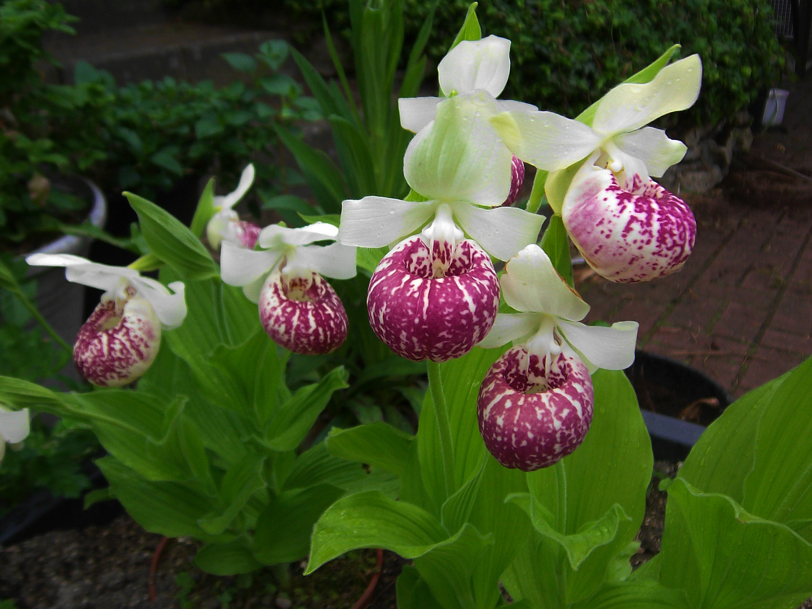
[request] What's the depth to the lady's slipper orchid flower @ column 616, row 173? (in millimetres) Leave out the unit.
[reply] 295
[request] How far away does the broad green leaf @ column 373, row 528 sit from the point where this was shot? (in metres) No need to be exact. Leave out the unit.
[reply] 0.32
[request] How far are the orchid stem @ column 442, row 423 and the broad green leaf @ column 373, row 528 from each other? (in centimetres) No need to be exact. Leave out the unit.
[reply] 5
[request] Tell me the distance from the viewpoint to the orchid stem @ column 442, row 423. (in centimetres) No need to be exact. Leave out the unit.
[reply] 32
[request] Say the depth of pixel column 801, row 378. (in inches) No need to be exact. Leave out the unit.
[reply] 13
